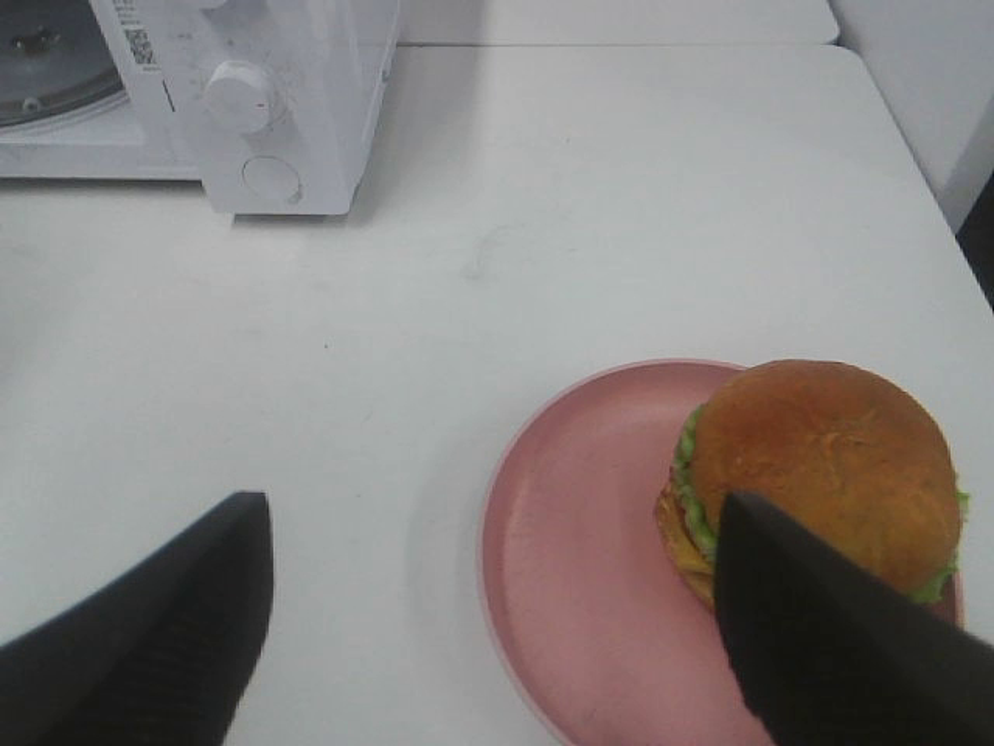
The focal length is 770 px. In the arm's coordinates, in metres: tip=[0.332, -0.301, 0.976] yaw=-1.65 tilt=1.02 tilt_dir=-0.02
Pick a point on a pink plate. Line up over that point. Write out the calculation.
Pink plate: at (583, 561)
Where the gripper would land: below the image
Offset right in the image ≈ 0.025 m
Offset up in the image ≈ 0.091 m
Image right, in the arm's axes = (cos(yaw), sin(yaw)) = (cos(-1.65), sin(-1.65)) = (-0.079, -0.997)
Image up, in the arm's axes = (-sin(yaw), cos(yaw)) = (0.997, -0.079)
Move = offset right × image right + offset up × image up = 0.025 × (-0.079, -0.997) + 0.091 × (0.997, -0.079) = (0.089, -0.032) m
New position = tip + move = (0.332, -0.301) + (0.089, -0.032) = (0.421, -0.333) m
Length of the move = √(0.089² + (-0.032)²) = 0.095 m
Lined up before moving (within 0.02 m)? 0.095 ≥ 0.02, so no
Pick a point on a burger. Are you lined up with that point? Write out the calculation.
Burger: at (822, 471)
Where the gripper would land: below the image
Offset right in the image ≈ 0.110 m
Offset up in the image ≈ 0.086 m
Image right, in the arm's axes = (cos(yaw), sin(yaw)) = (cos(-1.65), sin(-1.65)) = (-0.079, -0.997)
Image up, in the arm's axes = (-sin(yaw), cos(yaw)) = (0.997, -0.079)
Move = offset right × image right + offset up × image up = 0.110 × (-0.079, -0.997) + 0.086 × (0.997, -0.079) = (0.077, -0.116) m
New position = tip + move = (0.332, -0.301) + (0.077, -0.116) = (0.409, -0.417) m
Length of the move = √(0.077² + (-0.116)²) = 0.139 m
Lined up (within 0.02 m)? 0.139 ≥ 0.02, so no
